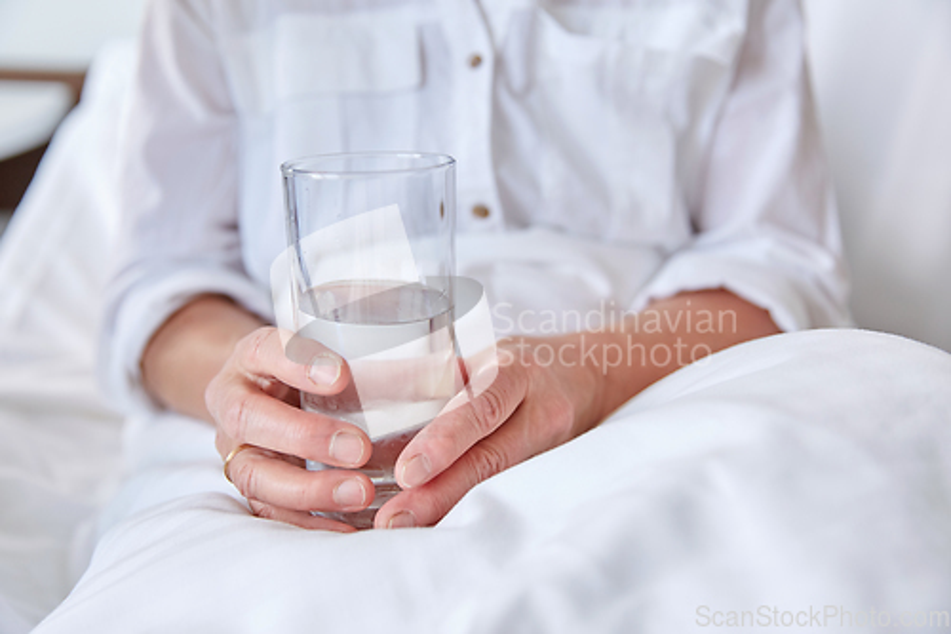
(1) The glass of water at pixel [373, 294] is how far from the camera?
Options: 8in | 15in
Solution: 15in
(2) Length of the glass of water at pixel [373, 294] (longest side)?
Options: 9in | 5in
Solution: 5in
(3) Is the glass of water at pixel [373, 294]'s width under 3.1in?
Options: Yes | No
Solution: Yes
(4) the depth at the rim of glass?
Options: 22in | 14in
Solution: 14in
